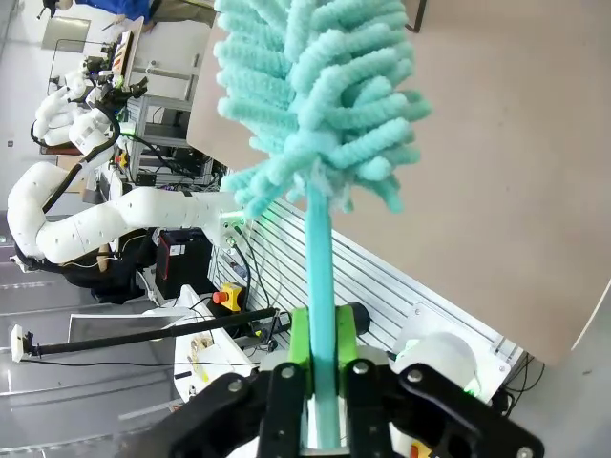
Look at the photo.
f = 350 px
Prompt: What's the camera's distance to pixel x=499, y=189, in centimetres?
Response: 41.1 cm.

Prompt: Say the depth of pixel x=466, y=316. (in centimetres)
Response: 58.3 cm.

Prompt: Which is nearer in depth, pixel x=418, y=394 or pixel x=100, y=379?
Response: Pixel x=418, y=394.

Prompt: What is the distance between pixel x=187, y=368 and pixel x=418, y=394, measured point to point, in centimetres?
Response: 139.8 cm.

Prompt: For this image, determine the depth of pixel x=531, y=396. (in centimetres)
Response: 108.9 cm.

